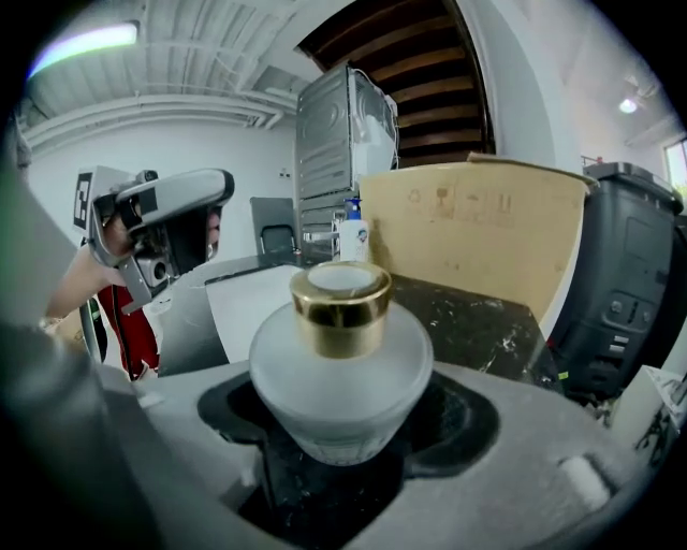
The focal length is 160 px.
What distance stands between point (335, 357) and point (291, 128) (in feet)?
10.952

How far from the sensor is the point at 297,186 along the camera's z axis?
1050 mm

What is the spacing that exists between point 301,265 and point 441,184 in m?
0.503

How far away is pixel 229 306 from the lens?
0.961 ft

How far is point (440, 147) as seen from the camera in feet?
5.127

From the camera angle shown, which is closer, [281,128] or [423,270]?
[423,270]

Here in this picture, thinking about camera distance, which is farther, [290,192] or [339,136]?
[290,192]

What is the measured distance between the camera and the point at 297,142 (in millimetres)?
935

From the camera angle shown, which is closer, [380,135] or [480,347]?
[480,347]

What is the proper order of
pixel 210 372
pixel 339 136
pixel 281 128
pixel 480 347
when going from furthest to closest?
pixel 281 128 > pixel 339 136 > pixel 480 347 > pixel 210 372

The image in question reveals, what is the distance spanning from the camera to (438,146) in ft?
5.086

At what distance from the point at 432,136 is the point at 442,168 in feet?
6.728

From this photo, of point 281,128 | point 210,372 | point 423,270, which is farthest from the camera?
point 281,128

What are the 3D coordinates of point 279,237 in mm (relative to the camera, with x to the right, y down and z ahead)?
(-964, -513, 2252)

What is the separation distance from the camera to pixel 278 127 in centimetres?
197.4

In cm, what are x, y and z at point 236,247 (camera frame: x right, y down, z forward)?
(-146.0, -34.1, 193.0)

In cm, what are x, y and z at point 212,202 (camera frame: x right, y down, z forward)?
(-10.6, -5.6, 10.2)

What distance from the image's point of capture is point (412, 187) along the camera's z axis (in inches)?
12.75

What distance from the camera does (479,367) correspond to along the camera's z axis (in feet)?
0.455

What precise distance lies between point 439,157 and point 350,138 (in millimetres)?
1760

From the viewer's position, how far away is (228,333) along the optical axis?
0.207m

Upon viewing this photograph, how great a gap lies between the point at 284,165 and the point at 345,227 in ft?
8.627

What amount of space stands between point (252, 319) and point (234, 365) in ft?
0.710
